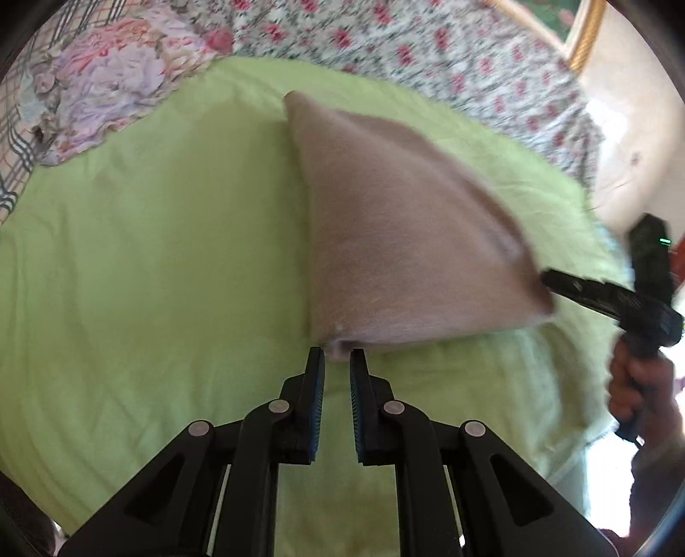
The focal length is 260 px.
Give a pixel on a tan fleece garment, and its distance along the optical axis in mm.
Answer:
[397,239], 131 mm

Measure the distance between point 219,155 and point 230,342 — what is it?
0.21m

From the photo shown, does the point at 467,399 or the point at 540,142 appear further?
the point at 540,142

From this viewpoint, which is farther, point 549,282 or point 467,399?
point 549,282

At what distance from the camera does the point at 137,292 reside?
131mm

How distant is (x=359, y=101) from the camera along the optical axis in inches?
15.49

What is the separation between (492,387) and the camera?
0.539 feet

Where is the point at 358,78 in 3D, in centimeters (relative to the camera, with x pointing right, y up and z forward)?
(4.4, 43.8, 42.3)

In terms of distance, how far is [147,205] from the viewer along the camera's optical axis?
172 millimetres

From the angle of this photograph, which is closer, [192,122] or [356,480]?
[356,480]

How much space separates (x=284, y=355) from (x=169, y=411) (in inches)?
2.79

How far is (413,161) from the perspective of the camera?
0.19 m

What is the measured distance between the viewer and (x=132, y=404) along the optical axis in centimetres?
9.7

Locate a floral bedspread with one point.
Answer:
[428, 46]

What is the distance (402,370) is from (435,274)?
6.3 centimetres

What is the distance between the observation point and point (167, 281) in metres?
0.14

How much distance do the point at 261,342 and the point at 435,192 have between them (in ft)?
0.49

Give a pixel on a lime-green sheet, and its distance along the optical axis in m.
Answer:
(150, 256), 0.148 m

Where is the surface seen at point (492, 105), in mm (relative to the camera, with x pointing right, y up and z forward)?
(396, 469, 469)

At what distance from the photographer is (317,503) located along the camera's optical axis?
0.10 metres
